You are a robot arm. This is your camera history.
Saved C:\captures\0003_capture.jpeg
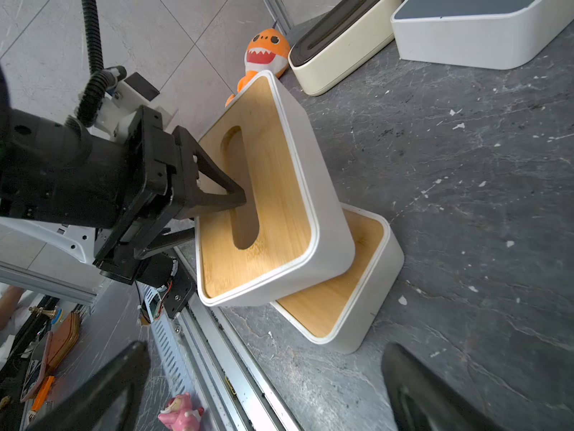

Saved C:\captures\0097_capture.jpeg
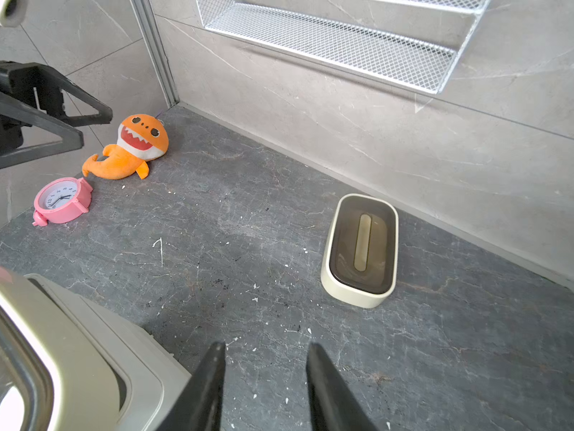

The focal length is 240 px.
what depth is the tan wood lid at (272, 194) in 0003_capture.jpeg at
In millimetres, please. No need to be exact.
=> about 175 mm
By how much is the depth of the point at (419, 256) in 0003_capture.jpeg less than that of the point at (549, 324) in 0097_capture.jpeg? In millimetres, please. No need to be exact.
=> 214 mm
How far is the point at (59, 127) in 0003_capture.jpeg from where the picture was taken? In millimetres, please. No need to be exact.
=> about 127 mm
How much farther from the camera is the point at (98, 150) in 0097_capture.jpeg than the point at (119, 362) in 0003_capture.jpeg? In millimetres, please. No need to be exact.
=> 627 mm
